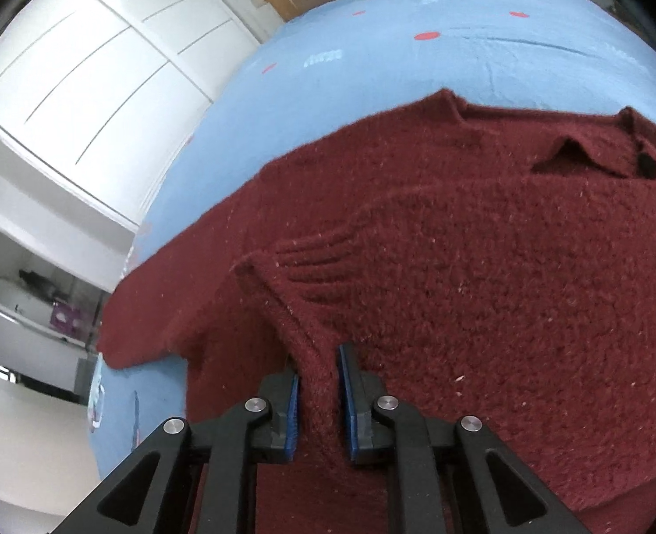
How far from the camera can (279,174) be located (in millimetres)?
229

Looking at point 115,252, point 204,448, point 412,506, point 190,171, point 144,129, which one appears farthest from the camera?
point 115,252

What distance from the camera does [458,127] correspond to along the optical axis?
16.4 cm

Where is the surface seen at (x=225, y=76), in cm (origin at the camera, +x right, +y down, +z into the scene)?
(-50.8, -96.8, 106.5)

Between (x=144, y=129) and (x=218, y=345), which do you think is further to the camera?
(x=144, y=129)

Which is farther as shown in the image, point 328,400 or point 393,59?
point 393,59

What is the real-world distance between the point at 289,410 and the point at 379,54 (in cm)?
41.7

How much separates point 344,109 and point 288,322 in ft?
0.80

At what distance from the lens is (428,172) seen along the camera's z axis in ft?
0.53

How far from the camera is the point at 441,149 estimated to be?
0.542 ft

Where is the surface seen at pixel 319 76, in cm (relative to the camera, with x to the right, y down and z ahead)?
(-1.2, -28.6, 33.9)

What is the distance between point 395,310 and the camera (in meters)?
0.13

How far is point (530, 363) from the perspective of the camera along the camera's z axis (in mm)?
95

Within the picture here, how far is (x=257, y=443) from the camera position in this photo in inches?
2.50

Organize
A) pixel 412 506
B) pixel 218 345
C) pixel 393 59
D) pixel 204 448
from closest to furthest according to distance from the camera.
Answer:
pixel 412 506 → pixel 204 448 → pixel 218 345 → pixel 393 59

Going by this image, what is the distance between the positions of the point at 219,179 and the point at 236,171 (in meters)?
0.03

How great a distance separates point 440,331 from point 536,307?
52 mm

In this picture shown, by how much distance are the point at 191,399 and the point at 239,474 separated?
0.497 feet

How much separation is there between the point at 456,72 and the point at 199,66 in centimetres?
127.5

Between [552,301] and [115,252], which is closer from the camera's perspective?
[552,301]

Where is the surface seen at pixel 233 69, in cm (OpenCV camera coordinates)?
(-49.1, -106.0, 111.4)

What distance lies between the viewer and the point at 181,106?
87.6 cm

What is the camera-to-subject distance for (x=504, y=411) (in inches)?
3.57
